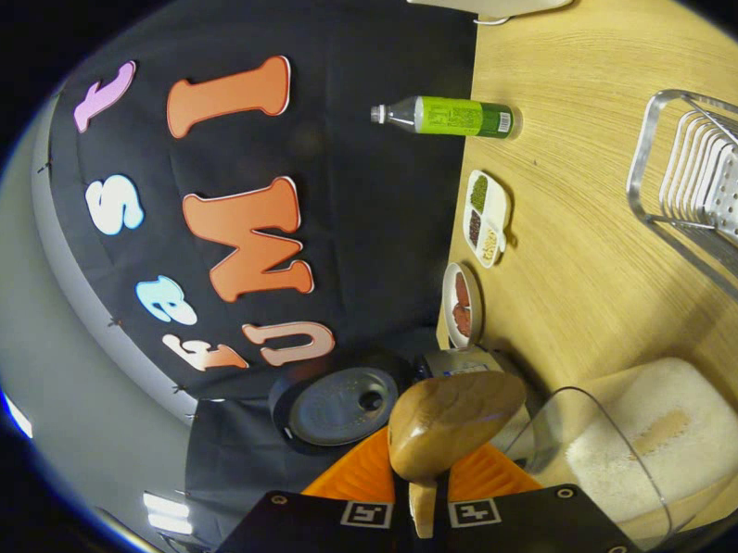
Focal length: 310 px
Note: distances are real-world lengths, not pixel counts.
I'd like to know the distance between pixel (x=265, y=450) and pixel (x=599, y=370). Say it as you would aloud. fifty-seven inches
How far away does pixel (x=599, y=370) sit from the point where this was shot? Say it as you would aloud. nine inches
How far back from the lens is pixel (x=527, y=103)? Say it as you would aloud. twelve inches
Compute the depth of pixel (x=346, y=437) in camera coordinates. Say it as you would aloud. eighteen inches
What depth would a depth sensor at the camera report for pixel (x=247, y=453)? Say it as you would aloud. forty-four inches
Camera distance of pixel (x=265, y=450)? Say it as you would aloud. forty-five inches
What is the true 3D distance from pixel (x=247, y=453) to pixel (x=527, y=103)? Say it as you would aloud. sixty-seven inches
